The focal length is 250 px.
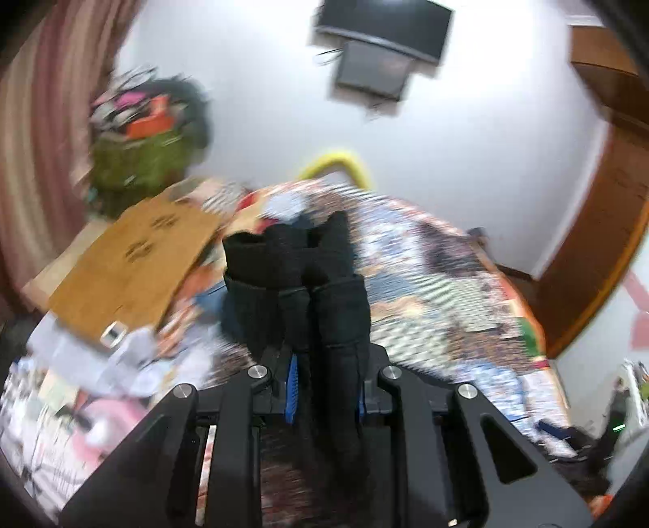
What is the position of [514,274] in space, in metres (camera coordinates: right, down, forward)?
(1.794, 0.120, 1.879)

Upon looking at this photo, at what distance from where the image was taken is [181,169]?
4.372 ft

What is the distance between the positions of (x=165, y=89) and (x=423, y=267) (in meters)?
1.54

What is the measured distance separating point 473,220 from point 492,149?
563 millimetres

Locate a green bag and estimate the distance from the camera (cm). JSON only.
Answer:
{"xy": [137, 162], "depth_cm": 97.5}

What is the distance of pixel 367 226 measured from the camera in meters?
0.74

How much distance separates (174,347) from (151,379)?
0.09 metres

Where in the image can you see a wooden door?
(600, 251)

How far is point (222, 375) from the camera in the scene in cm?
32.0

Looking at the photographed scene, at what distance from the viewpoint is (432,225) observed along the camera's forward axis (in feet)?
2.67

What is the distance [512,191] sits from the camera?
143.6cm

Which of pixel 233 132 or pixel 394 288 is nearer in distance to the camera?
pixel 394 288

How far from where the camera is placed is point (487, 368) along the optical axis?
37.6 centimetres

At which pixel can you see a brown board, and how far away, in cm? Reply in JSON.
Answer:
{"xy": [130, 260], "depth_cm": 46.1}

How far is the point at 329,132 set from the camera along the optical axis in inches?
52.61

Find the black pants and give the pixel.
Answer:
(321, 292)

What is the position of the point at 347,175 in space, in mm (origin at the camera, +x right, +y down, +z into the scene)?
(132, -530, 1474)

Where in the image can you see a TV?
[384, 32]

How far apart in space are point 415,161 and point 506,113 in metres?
0.79

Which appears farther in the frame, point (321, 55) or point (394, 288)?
point (321, 55)

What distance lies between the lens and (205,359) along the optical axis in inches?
12.94

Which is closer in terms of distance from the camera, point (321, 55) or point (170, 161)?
point (321, 55)
